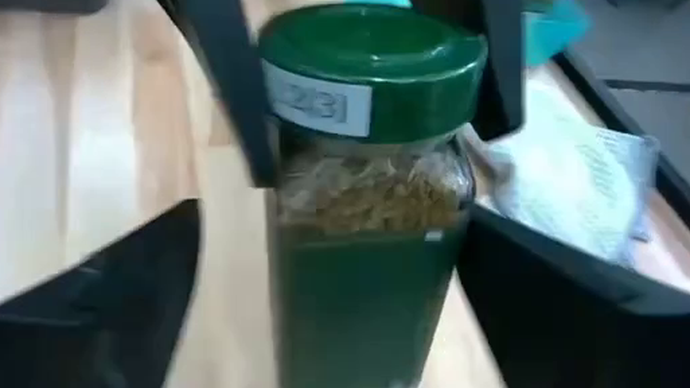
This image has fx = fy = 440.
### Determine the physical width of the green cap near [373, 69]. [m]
It measures about 0.040 meters.

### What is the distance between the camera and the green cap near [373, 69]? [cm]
Maybe 7.1 centimeters.

